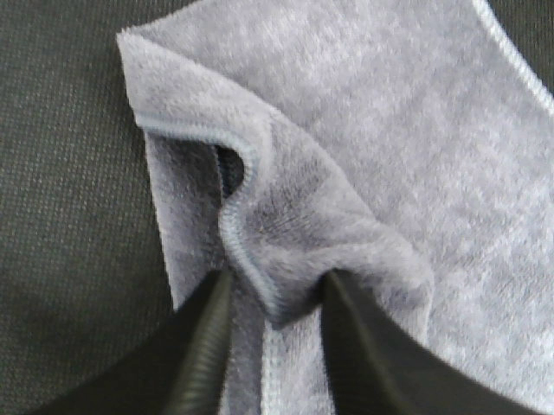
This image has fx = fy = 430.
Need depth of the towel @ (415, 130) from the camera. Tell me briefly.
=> In camera coordinates, the towel @ (415, 130) has a depth of 17.0 cm.
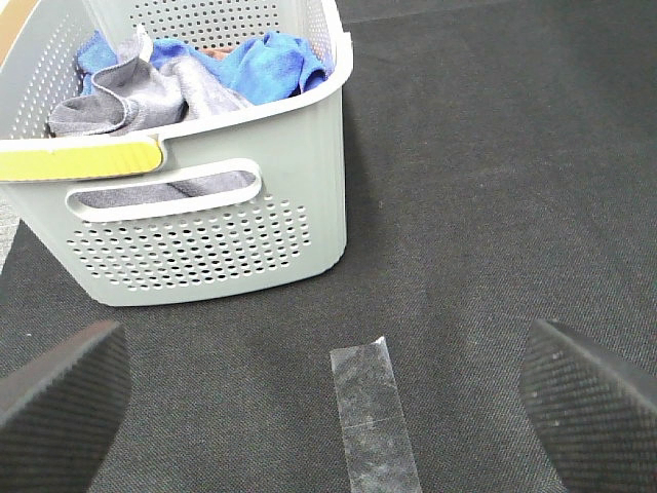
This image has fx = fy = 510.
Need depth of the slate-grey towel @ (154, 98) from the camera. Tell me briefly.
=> In camera coordinates, the slate-grey towel @ (154, 98) has a depth of 44.3 cm.
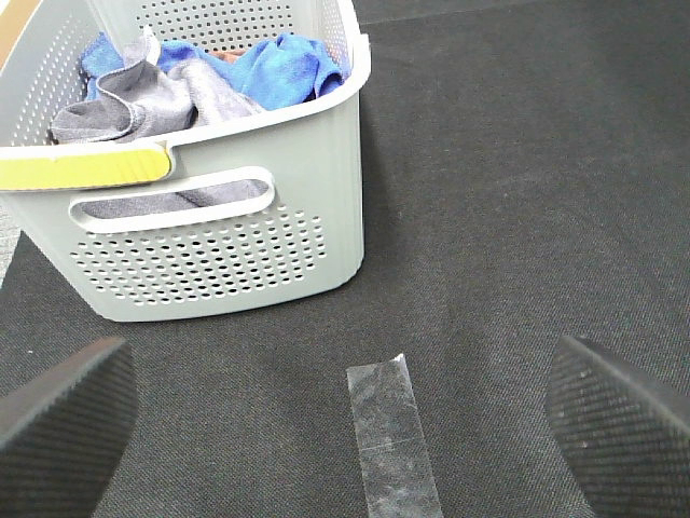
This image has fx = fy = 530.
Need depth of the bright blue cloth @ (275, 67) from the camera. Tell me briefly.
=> In camera coordinates, the bright blue cloth @ (275, 67) has a depth of 50.7 cm.
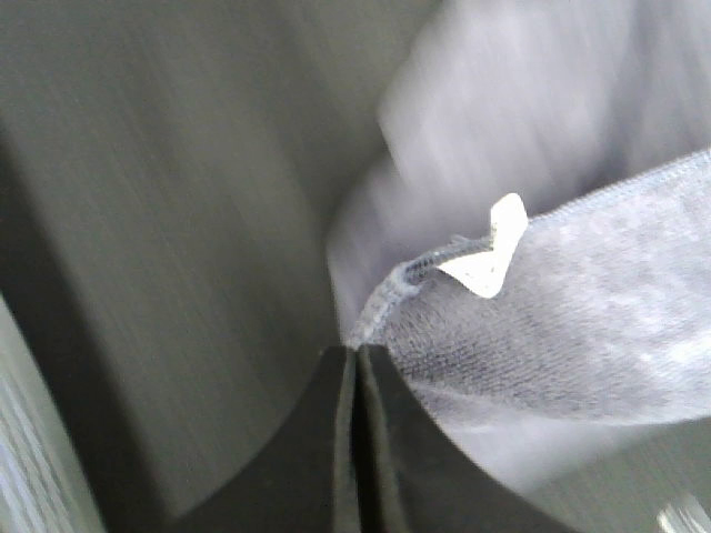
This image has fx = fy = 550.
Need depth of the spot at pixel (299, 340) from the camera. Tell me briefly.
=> In camera coordinates, the spot at pixel (299, 340) has a depth of 31.3 cm.
